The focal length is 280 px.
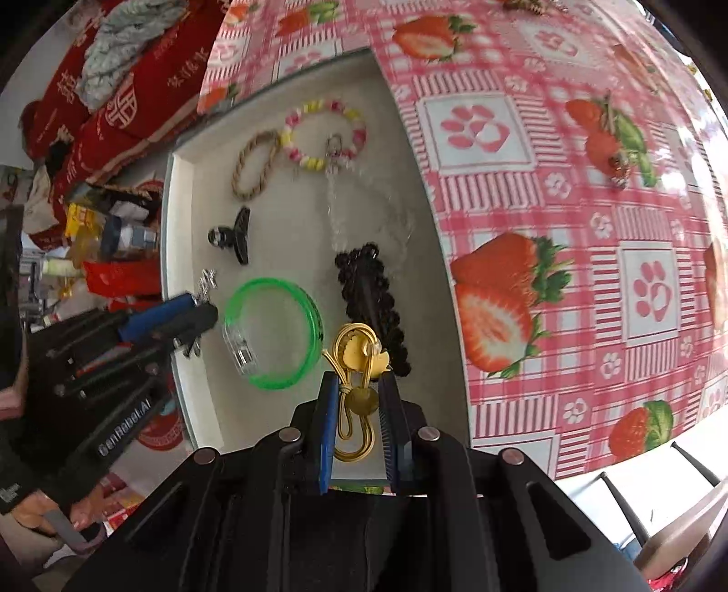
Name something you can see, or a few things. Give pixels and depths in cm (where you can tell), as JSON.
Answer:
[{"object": "strawberry tablecloth", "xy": [569, 191], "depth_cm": 13.1}, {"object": "yellow hair tie", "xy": [357, 364]}]

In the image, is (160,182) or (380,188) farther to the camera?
(160,182)

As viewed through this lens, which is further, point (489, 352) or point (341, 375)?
point (489, 352)

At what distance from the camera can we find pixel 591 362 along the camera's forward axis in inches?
5.16

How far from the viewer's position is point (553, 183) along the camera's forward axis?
0.134 meters

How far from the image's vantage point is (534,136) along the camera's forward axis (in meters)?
0.135

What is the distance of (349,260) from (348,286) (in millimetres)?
15

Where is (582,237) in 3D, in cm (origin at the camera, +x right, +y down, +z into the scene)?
(14.3, -4.7, 13.0)

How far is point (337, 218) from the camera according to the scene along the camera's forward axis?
0.172 m

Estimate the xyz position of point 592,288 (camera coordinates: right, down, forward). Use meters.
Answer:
(0.149, -0.014, 0.130)

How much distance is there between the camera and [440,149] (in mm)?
157

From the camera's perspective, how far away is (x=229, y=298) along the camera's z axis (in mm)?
202

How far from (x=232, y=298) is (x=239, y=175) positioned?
105 mm

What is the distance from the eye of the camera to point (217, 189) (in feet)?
0.680

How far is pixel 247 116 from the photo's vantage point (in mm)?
183

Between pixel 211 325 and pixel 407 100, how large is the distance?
208mm

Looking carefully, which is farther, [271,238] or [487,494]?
[271,238]

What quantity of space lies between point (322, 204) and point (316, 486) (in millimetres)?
162
